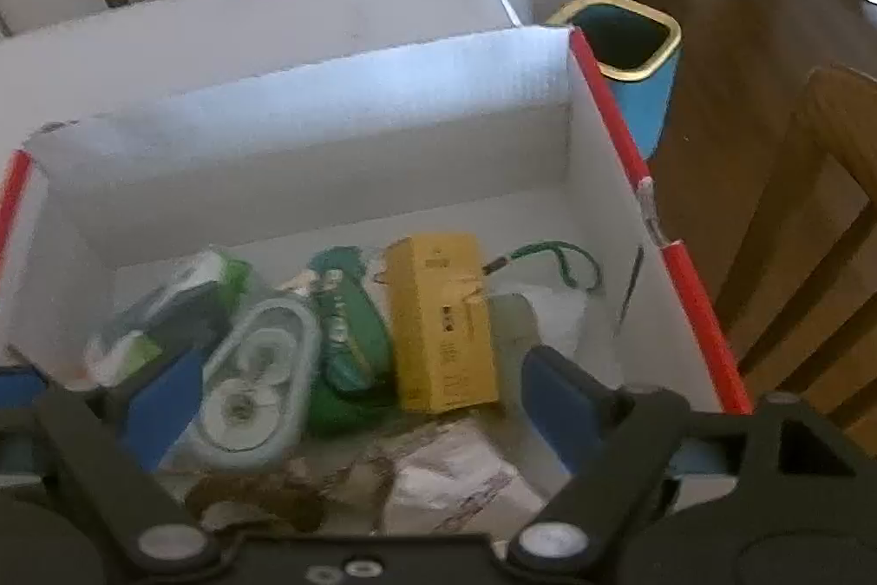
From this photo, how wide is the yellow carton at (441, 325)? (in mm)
Something like 40 mm.
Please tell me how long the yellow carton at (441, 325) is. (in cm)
Roughly 7.1 cm at its longest.
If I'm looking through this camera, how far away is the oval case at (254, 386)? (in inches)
10.2 in or so.
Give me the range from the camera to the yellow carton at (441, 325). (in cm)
The yellow carton at (441, 325) sits about 24.7 cm away.
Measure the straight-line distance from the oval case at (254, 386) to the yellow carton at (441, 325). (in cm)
Roughly 8.2 cm.
